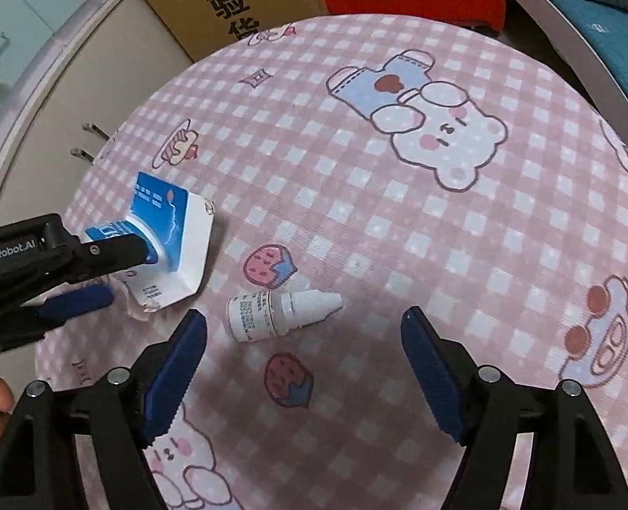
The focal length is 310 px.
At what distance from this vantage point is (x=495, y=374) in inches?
2.91

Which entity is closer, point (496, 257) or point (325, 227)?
point (496, 257)

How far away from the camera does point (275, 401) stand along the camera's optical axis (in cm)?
15.6

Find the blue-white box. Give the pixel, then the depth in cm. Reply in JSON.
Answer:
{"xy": [172, 234], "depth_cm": 19.1}

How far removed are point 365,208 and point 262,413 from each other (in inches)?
5.07

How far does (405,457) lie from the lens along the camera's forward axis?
0.419 ft

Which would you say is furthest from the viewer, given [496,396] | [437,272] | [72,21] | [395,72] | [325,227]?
[72,21]

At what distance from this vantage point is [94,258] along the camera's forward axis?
12.3 centimetres

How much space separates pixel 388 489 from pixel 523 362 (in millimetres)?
92

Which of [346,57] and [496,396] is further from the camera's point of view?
[346,57]

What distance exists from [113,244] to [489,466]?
17.1cm

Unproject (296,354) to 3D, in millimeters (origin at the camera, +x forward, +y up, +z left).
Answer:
(161, -53, 9)

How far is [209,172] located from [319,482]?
21.8 cm

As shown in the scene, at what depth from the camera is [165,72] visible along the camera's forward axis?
29.48 inches

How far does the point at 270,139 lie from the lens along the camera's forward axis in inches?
8.39

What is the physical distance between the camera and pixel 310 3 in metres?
0.685

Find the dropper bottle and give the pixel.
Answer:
(274,314)

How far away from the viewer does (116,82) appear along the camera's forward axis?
57.5 centimetres

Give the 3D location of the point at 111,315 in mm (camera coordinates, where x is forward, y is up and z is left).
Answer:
(210, -51, 160)
